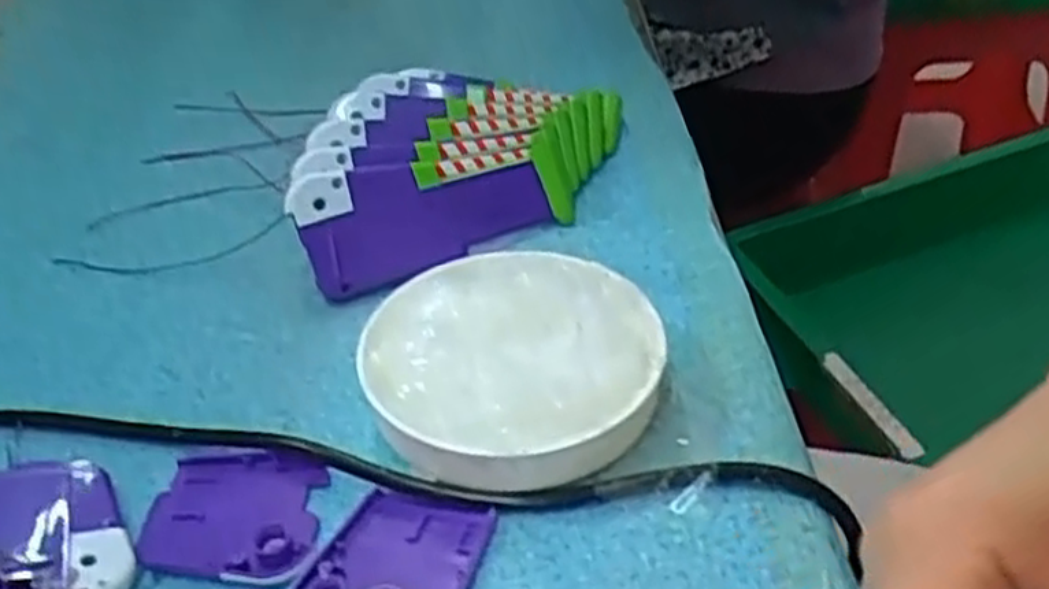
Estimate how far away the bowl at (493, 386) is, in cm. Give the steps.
Opposite edges: (355, 365), (667, 365)
Actual span ≈ 11.2 cm
Apparent span = 667 − 355 = 312 px
Focal length ≈ 1020 px
Distance from the camera = focal length × actual span ÷ apparent span = 1020 × 11.2 ÷ 312 = 36.6 cm
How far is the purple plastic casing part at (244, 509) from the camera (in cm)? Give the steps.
Opposite edges: (140, 532), (319, 531)
Actual span ≈ 6.0 cm
Apparent span = √((319 − 140)² + (532 − 531)²) = 179 px
Distance from the camera = focal length × actual span ÷ apparent span = 1020 × 6.0 ÷ 179 = 34.2 cm
